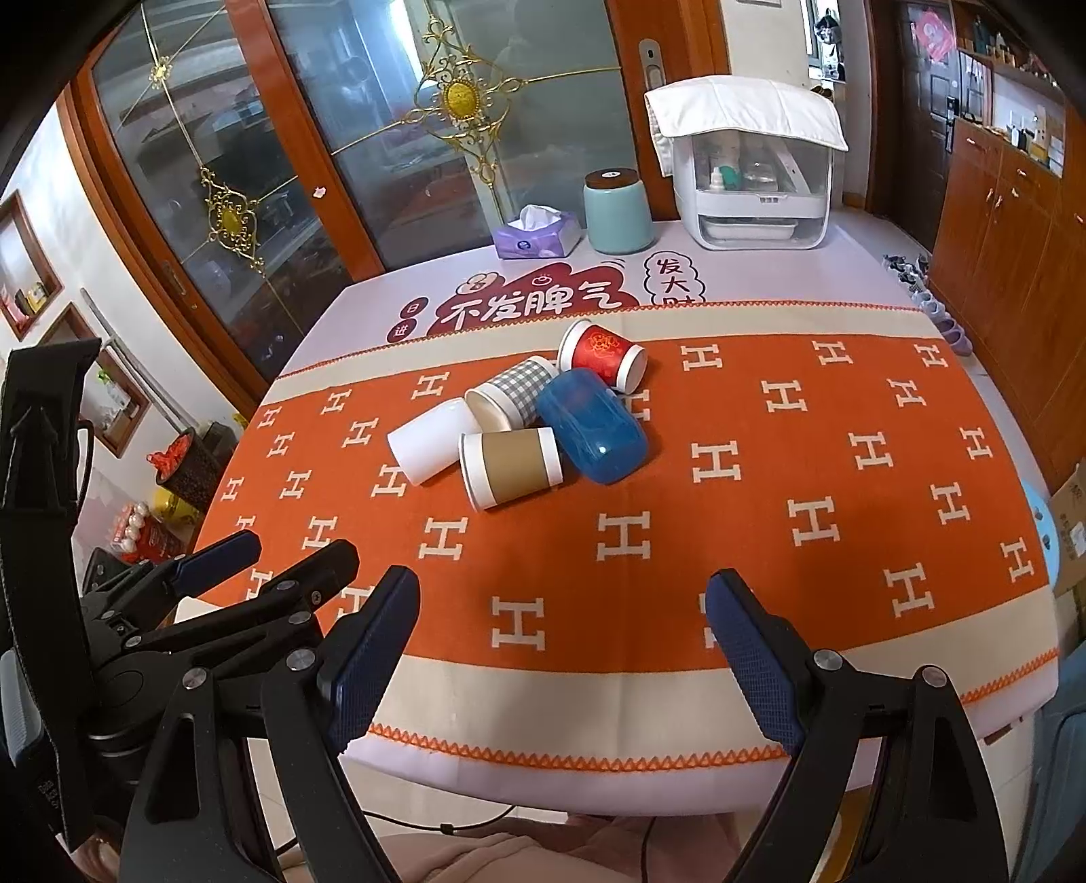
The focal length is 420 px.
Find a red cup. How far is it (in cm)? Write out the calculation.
Pixel: (594, 348)
Edges: (561, 340), (644, 371)
Apparent span = √((644 - 561)² + (371 - 340)²) = 89 px
Actual span ≈ 9.4 cm
Distance from the camera = focal length × actual span / apparent span = 420 × 9.4 / 89 = 44.4 cm
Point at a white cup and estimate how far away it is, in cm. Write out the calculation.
Pixel: (424, 445)
Edges: (397, 462), (474, 417)
Apparent span = √((474 - 397)² + (462 - 417)²) = 89 px
Actual span ≈ 9.3 cm
Distance from the camera = focal length × actual span / apparent span = 420 × 9.3 / 89 = 43.9 cm
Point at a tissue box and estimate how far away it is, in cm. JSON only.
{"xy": [552, 240], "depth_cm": 65.1}
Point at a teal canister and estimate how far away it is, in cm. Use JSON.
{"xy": [616, 204], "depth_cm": 56.8}
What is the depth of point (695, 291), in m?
0.55
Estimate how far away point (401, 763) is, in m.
0.27
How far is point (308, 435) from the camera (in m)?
0.55
